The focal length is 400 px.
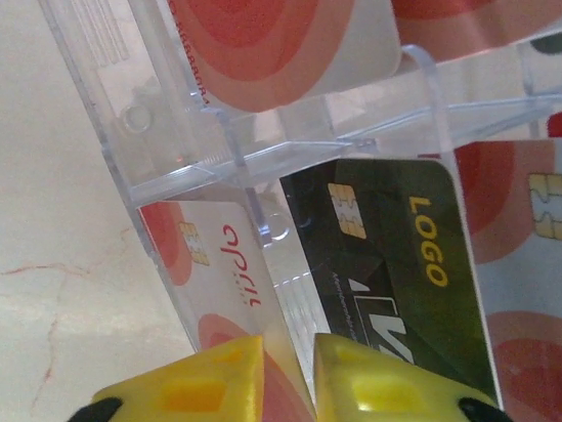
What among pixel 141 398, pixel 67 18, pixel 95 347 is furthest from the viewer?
pixel 95 347

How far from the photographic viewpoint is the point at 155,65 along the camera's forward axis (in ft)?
0.360

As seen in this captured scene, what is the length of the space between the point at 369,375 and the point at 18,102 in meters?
0.108

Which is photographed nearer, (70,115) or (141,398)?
(141,398)

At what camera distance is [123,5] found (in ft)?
0.344

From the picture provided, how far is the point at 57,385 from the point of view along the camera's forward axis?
0.124 m

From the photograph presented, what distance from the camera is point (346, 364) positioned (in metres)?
0.076

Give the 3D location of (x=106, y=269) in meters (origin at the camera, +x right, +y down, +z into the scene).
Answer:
(-0.052, 0.018, 0.120)

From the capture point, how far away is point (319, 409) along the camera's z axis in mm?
79

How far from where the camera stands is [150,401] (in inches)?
2.53

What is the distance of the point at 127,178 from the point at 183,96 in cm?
2.8

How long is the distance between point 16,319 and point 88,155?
53mm

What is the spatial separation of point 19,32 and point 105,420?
3.80 inches

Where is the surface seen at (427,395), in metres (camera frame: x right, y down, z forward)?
(0.024, 0.030, 0.065)

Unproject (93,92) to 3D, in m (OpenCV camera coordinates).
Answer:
(-0.051, -0.032, 0.108)

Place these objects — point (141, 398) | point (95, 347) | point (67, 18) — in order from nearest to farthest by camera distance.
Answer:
1. point (141, 398)
2. point (67, 18)
3. point (95, 347)

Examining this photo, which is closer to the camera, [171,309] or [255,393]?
[255,393]

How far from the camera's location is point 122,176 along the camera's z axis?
4.51 inches

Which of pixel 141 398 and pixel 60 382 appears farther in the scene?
pixel 60 382

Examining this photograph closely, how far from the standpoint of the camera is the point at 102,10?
0.342 ft

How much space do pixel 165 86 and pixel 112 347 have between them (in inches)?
3.20

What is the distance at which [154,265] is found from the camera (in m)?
0.122
